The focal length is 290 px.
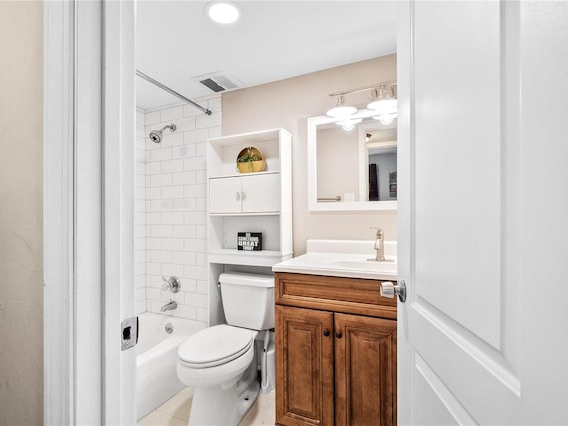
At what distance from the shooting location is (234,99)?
7.73 feet

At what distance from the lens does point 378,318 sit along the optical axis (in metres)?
1.39

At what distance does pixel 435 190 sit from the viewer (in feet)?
2.16

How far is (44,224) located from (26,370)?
0.28 metres

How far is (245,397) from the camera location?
188cm

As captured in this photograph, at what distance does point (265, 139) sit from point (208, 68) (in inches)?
24.6

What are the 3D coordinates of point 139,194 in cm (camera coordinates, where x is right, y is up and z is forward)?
(-135, 17, 266)

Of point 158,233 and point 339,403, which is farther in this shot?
point 158,233

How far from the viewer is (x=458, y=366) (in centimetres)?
57

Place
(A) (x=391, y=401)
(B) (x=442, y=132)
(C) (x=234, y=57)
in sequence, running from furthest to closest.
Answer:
1. (C) (x=234, y=57)
2. (A) (x=391, y=401)
3. (B) (x=442, y=132)

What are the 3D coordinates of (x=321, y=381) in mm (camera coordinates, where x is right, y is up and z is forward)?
(185, -848, 1481)

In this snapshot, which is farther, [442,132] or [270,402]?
[270,402]

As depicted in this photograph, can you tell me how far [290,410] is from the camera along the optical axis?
1551 mm

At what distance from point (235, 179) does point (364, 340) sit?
138 centimetres

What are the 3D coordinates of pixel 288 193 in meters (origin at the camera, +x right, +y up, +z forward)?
(0.03, 0.14, 2.14)

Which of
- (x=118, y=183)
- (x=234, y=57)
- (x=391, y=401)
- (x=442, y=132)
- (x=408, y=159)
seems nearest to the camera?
(x=118, y=183)

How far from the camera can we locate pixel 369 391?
4.55ft

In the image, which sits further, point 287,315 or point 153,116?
point 153,116

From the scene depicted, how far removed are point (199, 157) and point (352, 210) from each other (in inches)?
53.2

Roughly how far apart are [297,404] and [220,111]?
6.97 ft

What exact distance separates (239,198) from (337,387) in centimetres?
134

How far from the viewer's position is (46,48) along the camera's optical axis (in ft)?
1.57

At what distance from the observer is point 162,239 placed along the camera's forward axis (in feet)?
8.57
